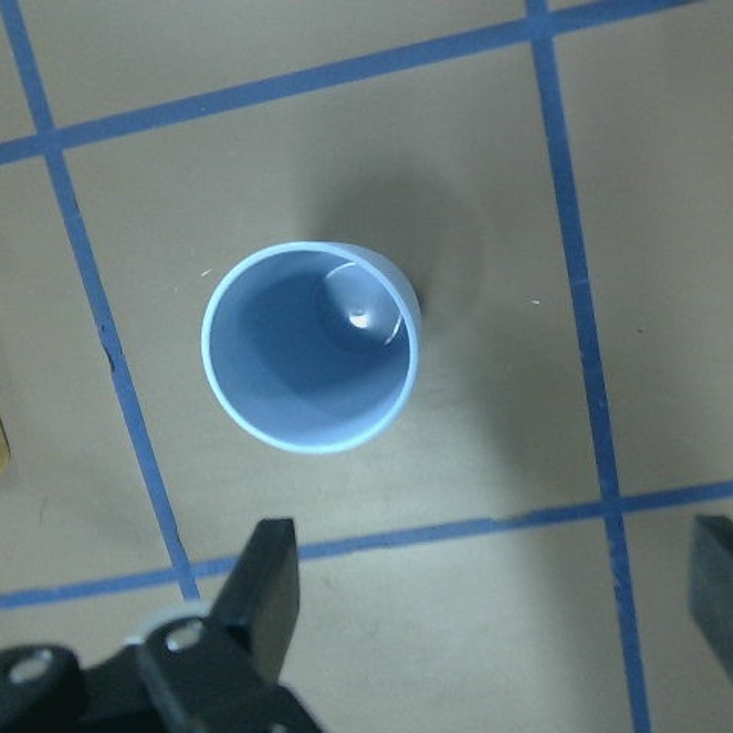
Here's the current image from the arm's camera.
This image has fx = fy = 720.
The lateral offset of the cup from the gripper fingertips is 8 centimeters left.
Looking down the gripper's axis, the fingertips are behind the cup by 20 centimeters.
To line the gripper up with the cup in its own frame, it must move 2 centimeters up.
